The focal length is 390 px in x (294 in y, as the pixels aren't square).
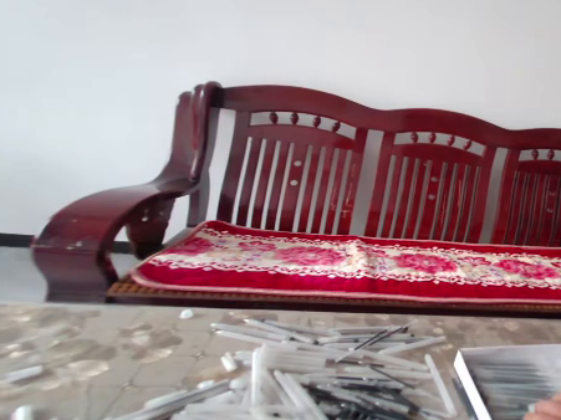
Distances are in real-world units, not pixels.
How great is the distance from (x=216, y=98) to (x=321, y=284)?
87.4 centimetres

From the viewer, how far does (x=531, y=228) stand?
4.405 feet

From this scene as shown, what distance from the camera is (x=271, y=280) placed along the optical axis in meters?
1.016

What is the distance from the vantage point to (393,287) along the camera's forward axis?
0.990 m

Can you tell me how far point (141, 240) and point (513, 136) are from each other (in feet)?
4.133

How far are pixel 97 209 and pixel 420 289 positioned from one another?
0.772 metres

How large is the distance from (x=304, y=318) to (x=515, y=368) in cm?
35.0

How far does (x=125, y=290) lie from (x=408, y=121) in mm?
1011

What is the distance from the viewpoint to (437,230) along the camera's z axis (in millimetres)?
1403

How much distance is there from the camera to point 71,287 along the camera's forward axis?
1.075 meters

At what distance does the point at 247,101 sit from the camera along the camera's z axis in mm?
1418

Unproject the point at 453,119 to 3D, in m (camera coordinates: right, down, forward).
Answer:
(0.591, -0.434, 1.292)

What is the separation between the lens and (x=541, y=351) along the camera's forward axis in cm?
54.2

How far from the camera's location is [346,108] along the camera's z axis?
4.500ft

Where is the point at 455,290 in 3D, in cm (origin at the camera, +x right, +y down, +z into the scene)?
(43.9, 28.9, 96.7)

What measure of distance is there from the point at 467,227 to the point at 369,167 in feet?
1.579

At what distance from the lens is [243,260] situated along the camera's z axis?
3.833ft

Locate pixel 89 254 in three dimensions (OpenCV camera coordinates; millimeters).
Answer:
(-359, 115, 1018)
